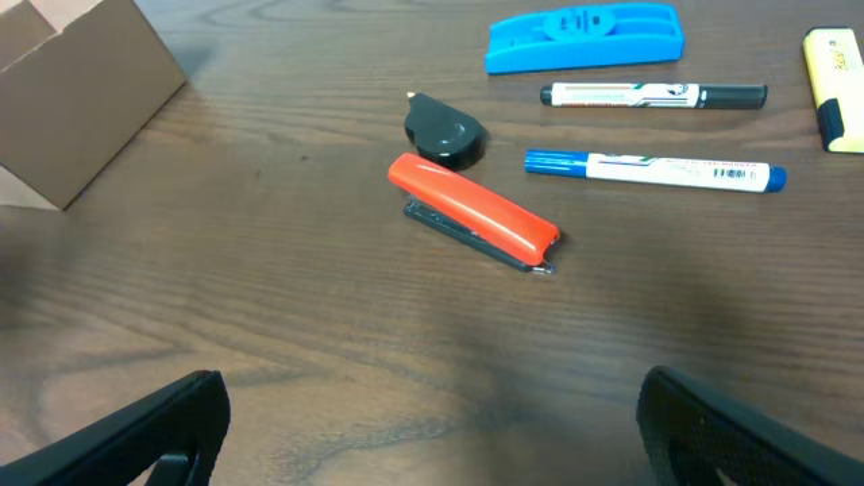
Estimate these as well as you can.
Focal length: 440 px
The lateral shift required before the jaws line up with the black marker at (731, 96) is nineteen centimetres to the right.
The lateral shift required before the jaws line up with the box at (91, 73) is twenty-nine centimetres to the left.
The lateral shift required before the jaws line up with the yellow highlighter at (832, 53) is twenty-six centimetres to the right.
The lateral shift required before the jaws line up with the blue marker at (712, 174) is sixteen centimetres to the right.
